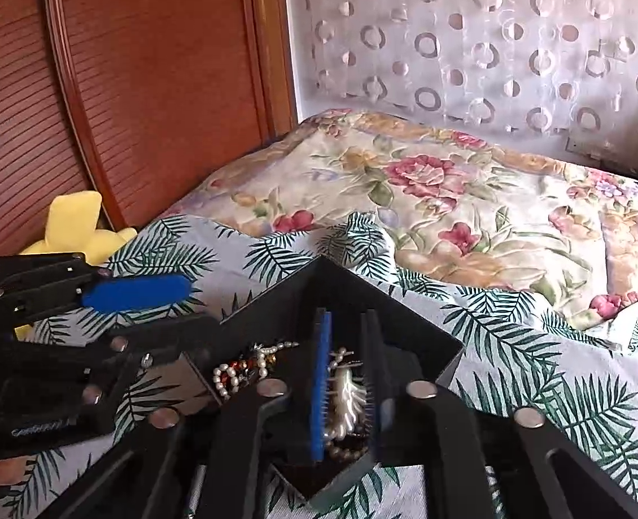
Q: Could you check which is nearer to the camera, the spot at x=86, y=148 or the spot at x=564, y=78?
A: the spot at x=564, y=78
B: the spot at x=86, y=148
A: B: the spot at x=86, y=148
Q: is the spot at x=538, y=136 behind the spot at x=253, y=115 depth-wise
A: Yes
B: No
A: A: Yes
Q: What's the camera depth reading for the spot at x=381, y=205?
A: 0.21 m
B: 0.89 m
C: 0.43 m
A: B: 0.89 m
